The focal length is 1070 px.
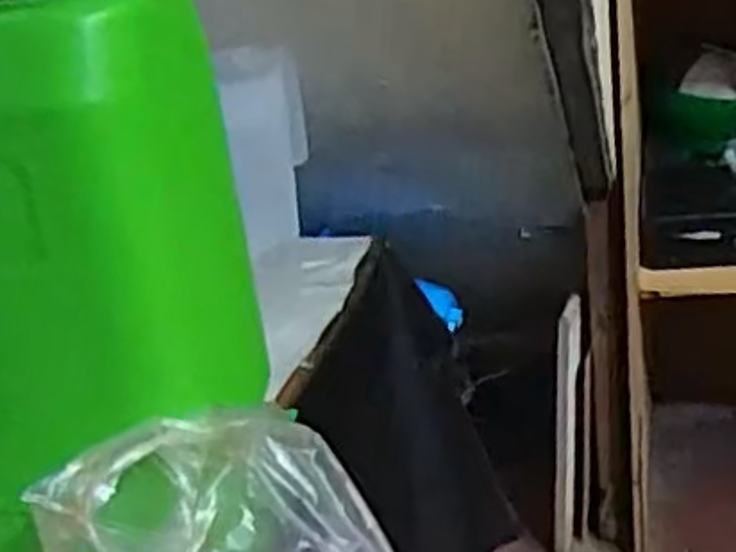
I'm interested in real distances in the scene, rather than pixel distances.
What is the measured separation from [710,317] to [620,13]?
0.95 m

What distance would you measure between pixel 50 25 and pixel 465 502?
3.104ft

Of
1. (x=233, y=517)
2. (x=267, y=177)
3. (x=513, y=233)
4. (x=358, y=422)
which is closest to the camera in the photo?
(x=233, y=517)

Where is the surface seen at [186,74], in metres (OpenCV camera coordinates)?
(-0.103, -0.117, 0.647)

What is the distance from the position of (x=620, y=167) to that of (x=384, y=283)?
0.46 m

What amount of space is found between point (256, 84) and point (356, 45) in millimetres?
365

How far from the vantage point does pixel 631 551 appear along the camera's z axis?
1823mm

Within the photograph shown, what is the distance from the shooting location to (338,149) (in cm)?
153.6

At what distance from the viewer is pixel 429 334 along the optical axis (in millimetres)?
1361

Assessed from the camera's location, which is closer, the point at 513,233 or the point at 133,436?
the point at 133,436

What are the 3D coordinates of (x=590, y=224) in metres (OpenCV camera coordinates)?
(0.348, -0.082, 1.658)

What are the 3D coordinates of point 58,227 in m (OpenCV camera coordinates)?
(-0.162, -0.025, 0.600)

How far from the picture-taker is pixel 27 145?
585mm

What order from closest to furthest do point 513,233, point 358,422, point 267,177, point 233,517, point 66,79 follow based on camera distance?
point 66,79 → point 233,517 → point 267,177 → point 358,422 → point 513,233

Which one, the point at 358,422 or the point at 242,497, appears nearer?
the point at 242,497

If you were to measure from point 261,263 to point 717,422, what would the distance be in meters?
1.45

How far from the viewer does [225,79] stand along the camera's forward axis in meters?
1.00

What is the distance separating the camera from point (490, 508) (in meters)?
1.42

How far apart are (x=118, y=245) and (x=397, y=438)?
76.7 centimetres

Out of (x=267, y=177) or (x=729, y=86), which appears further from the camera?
(x=729, y=86)

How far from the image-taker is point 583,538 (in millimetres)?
1905

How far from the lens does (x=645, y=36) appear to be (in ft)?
6.06

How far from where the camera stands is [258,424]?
658 mm
